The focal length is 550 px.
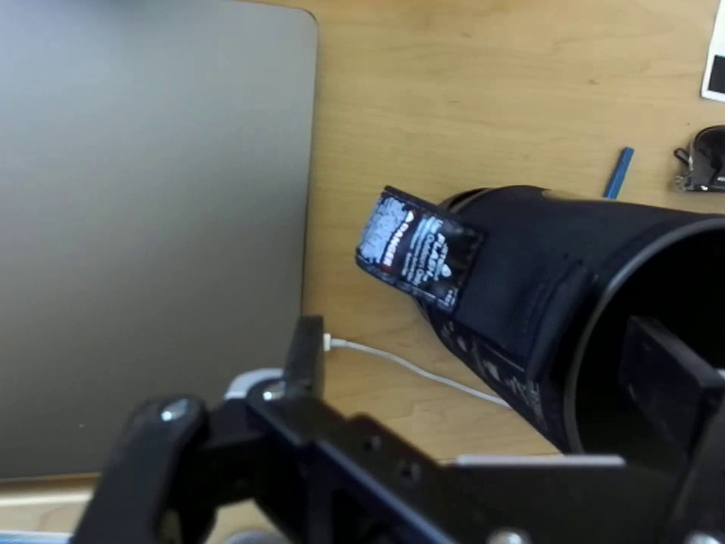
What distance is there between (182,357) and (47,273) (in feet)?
0.26

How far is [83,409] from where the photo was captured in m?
0.29

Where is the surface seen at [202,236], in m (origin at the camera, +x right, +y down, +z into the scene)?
(-0.084, -0.019, 0.290)

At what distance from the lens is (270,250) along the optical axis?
0.30 meters

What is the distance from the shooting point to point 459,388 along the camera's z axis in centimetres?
36.1

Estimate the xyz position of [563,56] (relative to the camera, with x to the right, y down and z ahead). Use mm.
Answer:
(122, -131, 335)

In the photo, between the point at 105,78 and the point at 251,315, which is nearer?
the point at 105,78

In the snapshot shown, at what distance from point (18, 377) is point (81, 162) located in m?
0.11

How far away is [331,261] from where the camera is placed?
1.060ft

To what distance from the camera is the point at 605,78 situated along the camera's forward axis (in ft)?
1.13

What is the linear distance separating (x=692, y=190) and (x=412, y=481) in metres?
0.37

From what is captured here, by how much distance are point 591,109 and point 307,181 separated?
0.19m

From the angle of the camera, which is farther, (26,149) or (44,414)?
(44,414)

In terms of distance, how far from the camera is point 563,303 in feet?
0.55

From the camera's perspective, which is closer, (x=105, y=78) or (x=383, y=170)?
(x=105, y=78)

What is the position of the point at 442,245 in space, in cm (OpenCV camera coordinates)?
(2.9, -1.0, 20.2)

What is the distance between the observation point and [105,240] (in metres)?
0.28

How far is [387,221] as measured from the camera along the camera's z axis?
0.22 m

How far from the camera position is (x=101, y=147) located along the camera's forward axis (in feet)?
0.89

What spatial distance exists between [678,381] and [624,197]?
26.8 cm

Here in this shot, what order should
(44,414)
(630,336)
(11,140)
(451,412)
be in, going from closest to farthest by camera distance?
(630,336) < (11,140) < (44,414) < (451,412)

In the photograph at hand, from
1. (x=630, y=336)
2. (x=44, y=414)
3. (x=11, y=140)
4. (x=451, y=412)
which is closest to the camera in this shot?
(x=630, y=336)

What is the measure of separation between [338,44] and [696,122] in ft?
0.81
